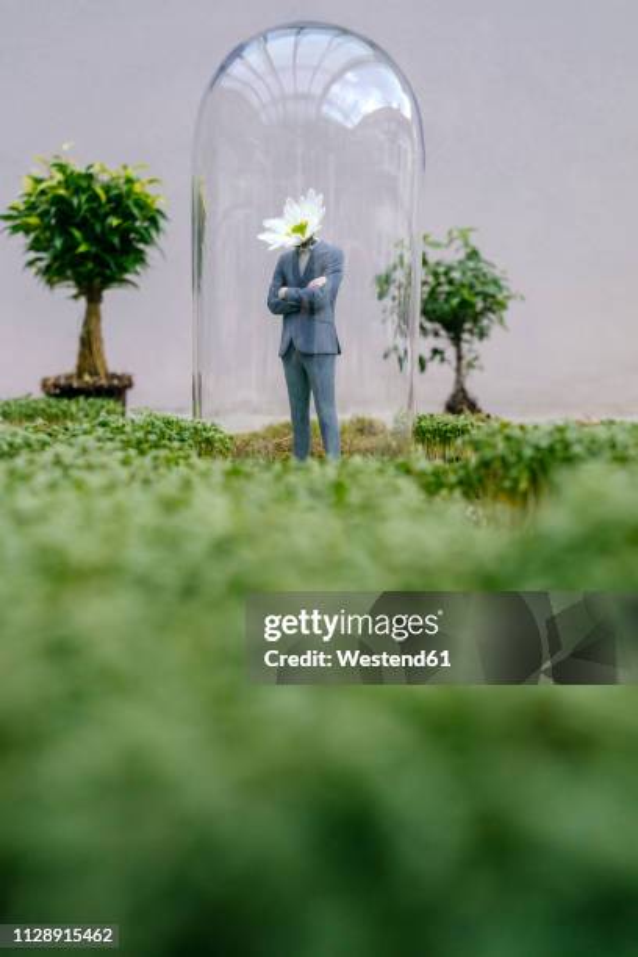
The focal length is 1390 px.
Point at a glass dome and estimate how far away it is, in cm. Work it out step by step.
Pixel: (368, 215)
Edges: (283, 418), (315, 24)
Apparent size = √((315 - 283)² + (418 - 24)²) = 395 px
Actual size ≈ 25.7 cm
Distance from the camera = focal length · actual size / apparent size = 1390 · 25.7 / 395 = 90.4 cm
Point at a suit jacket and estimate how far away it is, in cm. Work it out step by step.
Pixel: (305, 301)
Edges: (307, 352), (319, 240)
Apparent size = √((319 - 307)² + (352 - 240)²) = 113 px
Actual size ≈ 7.1 cm
Distance from the camera = focal length · actual size / apparent size = 1390 · 7.1 / 113 = 87.3 cm
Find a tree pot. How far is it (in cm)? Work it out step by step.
Pixel: (88, 387)
Edges: (41, 385), (132, 387)
Apparent size = √((132 - 41)² + (387 - 385)²) = 91 px
Actual size ≈ 8.9 cm
Distance from the camera = focal length · actual size / apparent size = 1390 · 8.9 / 91 = 135.9 cm
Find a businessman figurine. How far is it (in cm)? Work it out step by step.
Pixel: (307, 318)
Edges: (301, 199), (307, 455)
Apparent size = √((307 - 301)² + (455 - 199)²) = 256 px
Actual size ≈ 16.1 cm
Distance from the camera = focal length · actual size / apparent size = 1390 · 16.1 / 256 = 87.4 cm
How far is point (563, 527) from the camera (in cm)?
45.8
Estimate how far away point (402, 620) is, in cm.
43.9
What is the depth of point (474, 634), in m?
0.436
